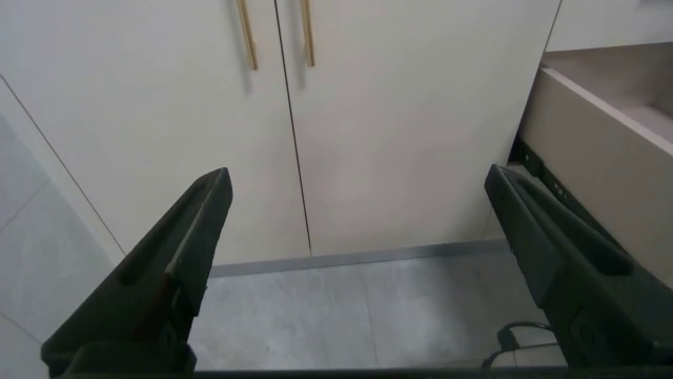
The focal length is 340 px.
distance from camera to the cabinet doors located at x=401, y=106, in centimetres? 57.7 centimetres.
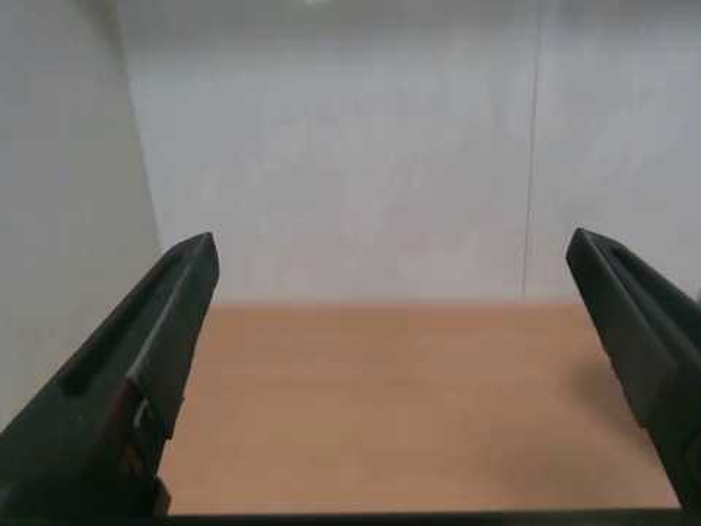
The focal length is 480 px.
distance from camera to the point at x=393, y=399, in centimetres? 67.2 centimetres.
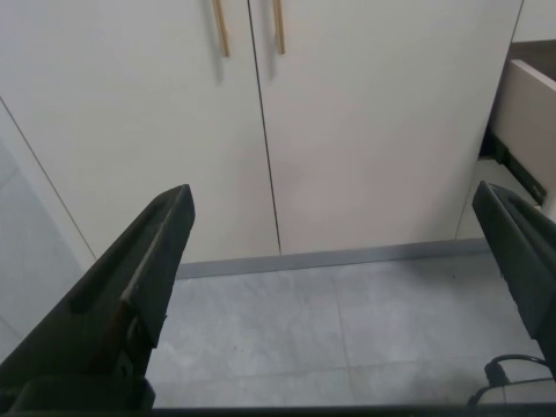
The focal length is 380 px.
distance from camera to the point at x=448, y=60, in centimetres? 59.4 centimetres.
